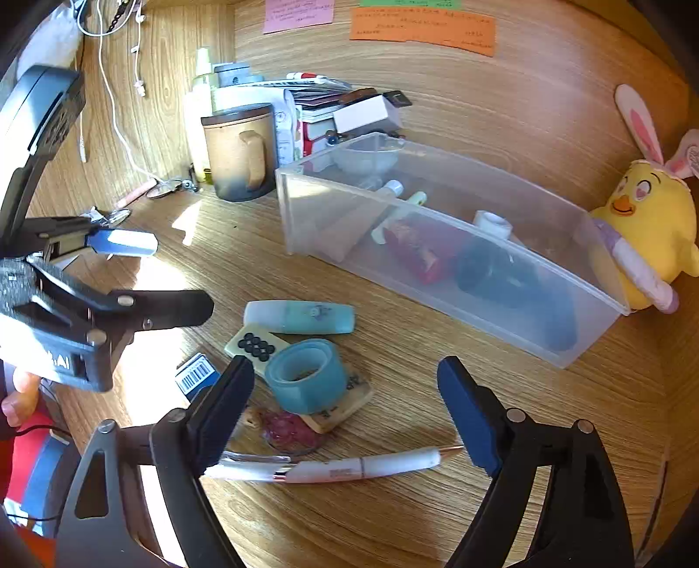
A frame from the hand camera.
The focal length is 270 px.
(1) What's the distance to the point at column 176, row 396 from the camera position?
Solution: around 13.5 centimeters
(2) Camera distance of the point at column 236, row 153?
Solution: around 25.7 centimeters
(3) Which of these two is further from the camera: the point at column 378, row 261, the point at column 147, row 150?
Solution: the point at column 147, row 150
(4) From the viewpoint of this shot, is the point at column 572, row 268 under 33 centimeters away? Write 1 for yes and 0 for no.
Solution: 1
